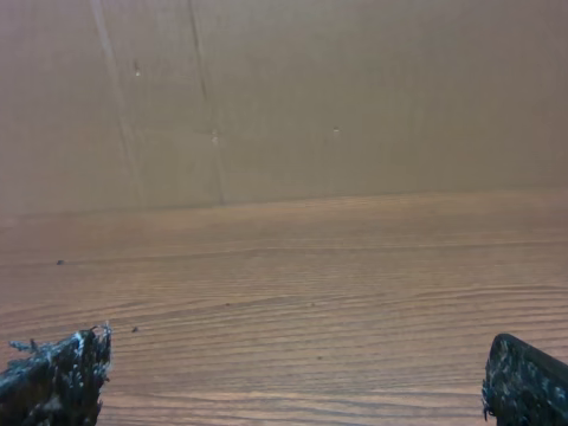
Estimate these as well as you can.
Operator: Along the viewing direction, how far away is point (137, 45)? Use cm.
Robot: Its depth is about 56.6 cm.
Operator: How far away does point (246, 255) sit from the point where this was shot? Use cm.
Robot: Around 49.8 cm.
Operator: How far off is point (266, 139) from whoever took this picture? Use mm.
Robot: About 604 mm.
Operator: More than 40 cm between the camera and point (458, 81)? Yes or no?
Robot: Yes
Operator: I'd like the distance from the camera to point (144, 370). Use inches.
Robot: Point (144, 370) sits about 13.4 in away.
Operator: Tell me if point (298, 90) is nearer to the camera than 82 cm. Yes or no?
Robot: Yes
